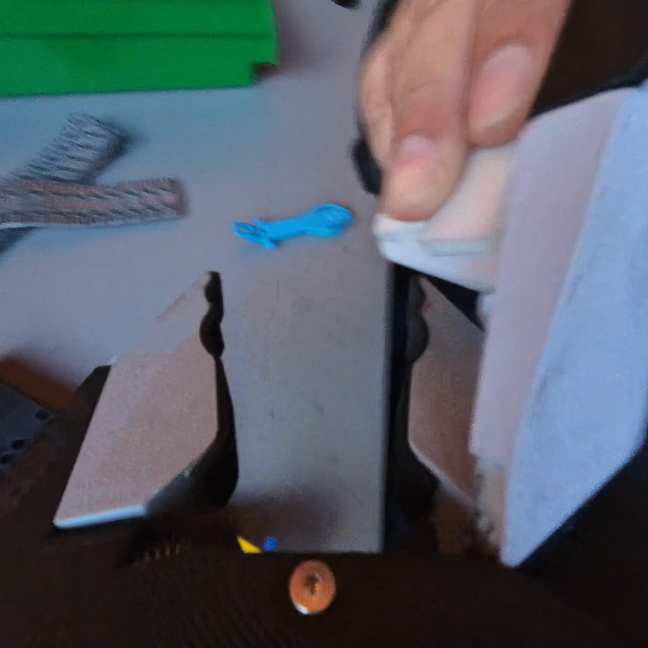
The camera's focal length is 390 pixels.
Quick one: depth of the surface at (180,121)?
Depth: 13.1in.
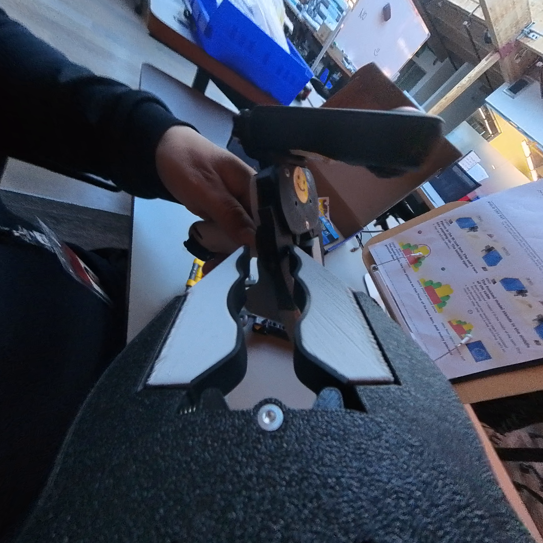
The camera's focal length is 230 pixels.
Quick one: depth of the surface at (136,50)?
Depth: 72.5in.
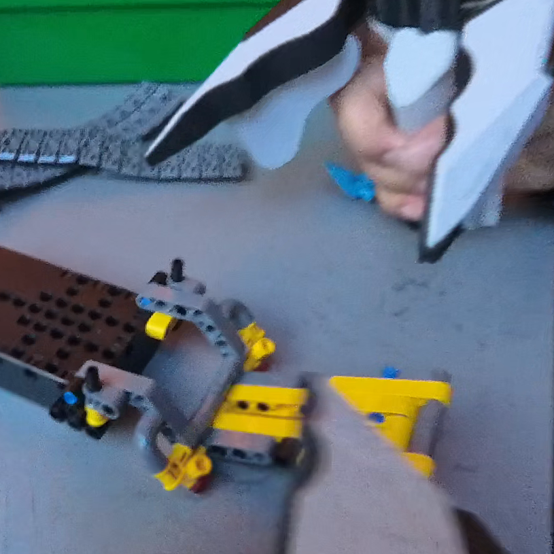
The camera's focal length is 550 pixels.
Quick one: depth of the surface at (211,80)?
Depth: 10.4in.
